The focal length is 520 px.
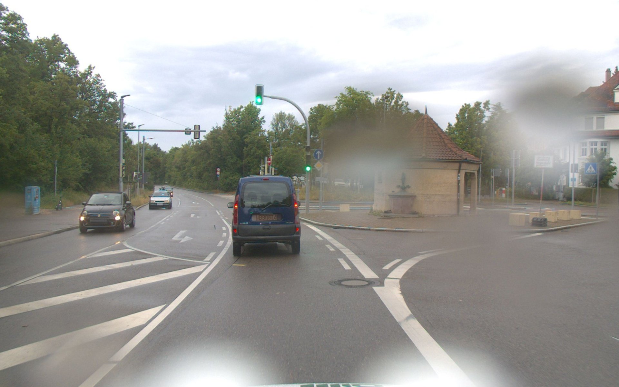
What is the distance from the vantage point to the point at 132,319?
635cm

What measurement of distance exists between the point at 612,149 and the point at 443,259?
207 ft

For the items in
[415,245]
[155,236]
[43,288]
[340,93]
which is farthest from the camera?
[340,93]

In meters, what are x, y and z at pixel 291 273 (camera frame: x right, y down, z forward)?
(-0.43, 1.48, 9.72)

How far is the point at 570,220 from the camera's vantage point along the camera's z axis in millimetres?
25887

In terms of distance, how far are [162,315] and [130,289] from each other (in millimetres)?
2155

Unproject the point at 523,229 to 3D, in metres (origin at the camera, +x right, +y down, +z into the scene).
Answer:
(7.84, 1.39, 19.53)

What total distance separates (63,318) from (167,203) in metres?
36.4

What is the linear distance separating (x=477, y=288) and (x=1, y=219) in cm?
2162

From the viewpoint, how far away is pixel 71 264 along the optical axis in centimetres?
1120

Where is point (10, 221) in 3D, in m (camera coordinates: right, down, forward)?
(-13.32, 1.30, 22.79)

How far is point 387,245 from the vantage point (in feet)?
46.7

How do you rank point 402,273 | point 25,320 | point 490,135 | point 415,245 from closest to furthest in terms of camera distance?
point 25,320 → point 402,273 → point 415,245 → point 490,135

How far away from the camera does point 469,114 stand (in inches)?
1954

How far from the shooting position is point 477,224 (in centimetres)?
2077

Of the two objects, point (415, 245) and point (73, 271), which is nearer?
point (73, 271)

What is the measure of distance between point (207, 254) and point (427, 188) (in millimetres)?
14208

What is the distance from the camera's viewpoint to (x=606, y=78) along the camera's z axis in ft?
236

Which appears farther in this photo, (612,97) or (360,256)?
(612,97)

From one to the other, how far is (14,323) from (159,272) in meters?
3.72

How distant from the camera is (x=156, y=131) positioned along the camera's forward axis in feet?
129

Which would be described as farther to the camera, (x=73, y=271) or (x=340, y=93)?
(x=340, y=93)

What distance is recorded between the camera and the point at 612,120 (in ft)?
212
